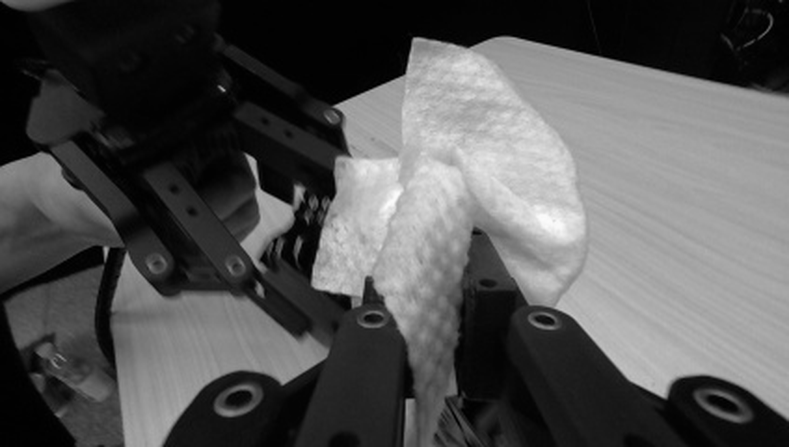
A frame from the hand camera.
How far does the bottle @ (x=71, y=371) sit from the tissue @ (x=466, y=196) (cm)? 118.0 cm
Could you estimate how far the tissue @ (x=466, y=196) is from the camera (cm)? 9.0 cm
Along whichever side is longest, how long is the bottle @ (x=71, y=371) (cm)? 19.5 cm
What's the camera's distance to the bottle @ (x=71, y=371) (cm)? 92.5 cm
